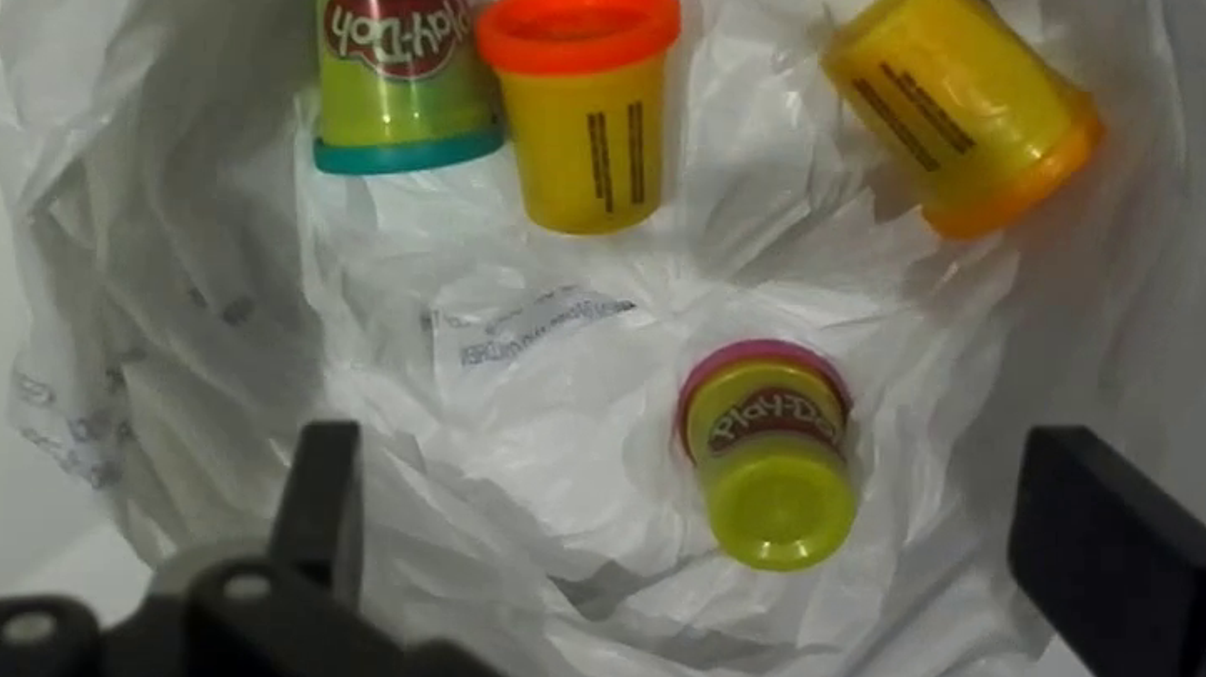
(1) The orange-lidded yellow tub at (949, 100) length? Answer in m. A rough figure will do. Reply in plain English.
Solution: The longest visible dimension of the orange-lidded yellow tub at (949, 100) is 0.06 metres.
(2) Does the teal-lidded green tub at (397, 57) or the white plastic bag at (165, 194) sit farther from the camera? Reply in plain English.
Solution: Of the teal-lidded green tub at (397, 57) and the white plastic bag at (165, 194), the more remote from the camera is the white plastic bag.
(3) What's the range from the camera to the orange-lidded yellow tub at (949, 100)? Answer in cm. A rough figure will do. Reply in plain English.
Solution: The camera sees the orange-lidded yellow tub at (949, 100) at a depth of 29 centimetres.
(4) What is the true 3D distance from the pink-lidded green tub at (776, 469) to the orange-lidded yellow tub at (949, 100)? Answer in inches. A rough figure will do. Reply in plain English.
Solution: A string stretched from the pink-lidded green tub at (776, 469) to the orange-lidded yellow tub at (949, 100) would measure 4 inches.
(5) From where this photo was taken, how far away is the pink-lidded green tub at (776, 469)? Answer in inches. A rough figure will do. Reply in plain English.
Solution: From the viewpoint of this photo, the pink-lidded green tub at (776, 469) is 13 inches away.
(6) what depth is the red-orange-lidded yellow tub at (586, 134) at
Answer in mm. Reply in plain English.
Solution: Relative to the camera, the red-orange-lidded yellow tub at (586, 134) sits at a depth of 304 millimetres.
